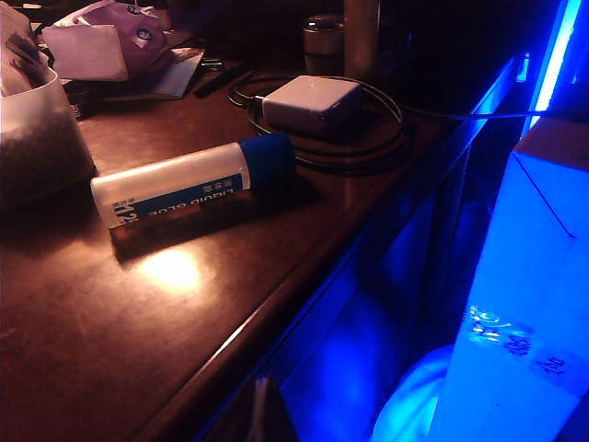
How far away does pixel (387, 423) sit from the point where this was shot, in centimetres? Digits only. 82.4
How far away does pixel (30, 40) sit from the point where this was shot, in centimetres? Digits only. 34.5
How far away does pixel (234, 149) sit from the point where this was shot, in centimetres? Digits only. 32.0
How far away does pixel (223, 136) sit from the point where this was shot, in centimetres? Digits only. 42.2
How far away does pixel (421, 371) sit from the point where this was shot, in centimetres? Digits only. 88.7
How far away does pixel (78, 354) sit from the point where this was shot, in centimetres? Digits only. 22.1
